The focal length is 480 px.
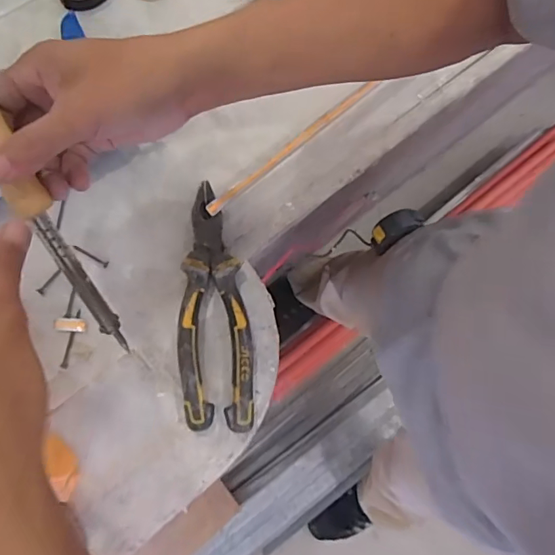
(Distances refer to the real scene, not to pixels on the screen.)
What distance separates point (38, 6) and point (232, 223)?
303 mm

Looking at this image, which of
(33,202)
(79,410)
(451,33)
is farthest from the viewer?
(79,410)

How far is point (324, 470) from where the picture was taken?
3.643 ft

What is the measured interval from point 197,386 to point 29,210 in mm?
196

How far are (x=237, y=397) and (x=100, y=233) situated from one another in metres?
0.18

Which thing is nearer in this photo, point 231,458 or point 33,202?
point 33,202

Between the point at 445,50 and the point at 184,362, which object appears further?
the point at 184,362

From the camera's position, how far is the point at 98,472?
1.256 feet

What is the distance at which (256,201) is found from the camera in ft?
1.44

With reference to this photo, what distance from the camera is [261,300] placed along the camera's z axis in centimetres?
42.4

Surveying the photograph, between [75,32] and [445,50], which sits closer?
[445,50]

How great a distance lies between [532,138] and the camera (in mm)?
1336

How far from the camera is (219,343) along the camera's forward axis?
1.349 ft

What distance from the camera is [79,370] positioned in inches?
15.46

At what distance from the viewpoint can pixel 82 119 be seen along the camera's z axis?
23.2 cm

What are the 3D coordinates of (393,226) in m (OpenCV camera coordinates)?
(0.136, -0.067, 0.595)

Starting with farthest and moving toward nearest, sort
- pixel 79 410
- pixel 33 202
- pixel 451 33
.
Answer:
pixel 79 410 → pixel 451 33 → pixel 33 202

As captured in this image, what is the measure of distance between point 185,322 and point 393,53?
25.0 cm

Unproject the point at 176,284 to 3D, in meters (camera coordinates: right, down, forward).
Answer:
(-0.090, 0.003, 0.412)

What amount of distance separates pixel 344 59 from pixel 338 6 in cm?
3.2

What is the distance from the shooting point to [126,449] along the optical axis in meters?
0.39

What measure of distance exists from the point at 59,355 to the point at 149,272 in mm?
98

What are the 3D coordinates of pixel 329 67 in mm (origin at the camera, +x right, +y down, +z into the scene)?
(32, -135, 294)
